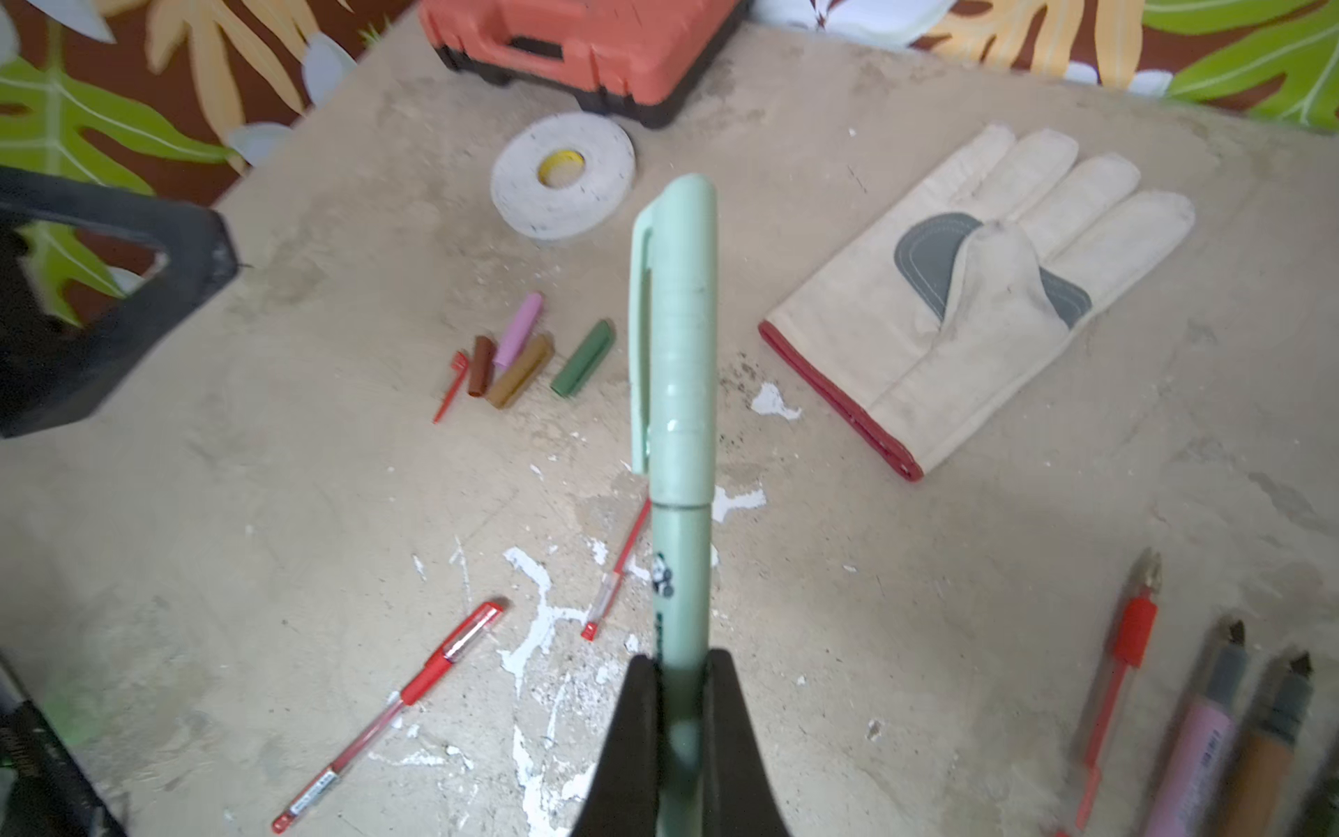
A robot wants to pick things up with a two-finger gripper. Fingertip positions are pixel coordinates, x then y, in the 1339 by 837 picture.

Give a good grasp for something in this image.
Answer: [[547, 409], [620, 317]]

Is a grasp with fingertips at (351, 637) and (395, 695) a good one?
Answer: No

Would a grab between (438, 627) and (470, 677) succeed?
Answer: Yes

